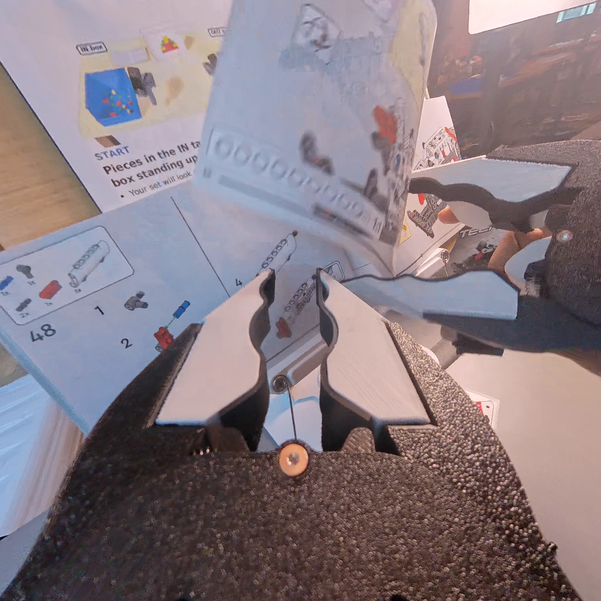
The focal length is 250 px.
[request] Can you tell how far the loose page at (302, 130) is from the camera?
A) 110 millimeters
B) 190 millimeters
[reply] A
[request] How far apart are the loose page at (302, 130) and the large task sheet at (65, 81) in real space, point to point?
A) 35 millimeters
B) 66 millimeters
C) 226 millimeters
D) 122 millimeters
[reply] D
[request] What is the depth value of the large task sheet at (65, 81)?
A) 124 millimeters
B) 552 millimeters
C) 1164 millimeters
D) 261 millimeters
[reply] A
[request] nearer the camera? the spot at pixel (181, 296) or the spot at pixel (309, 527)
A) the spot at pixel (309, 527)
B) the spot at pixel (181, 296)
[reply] A
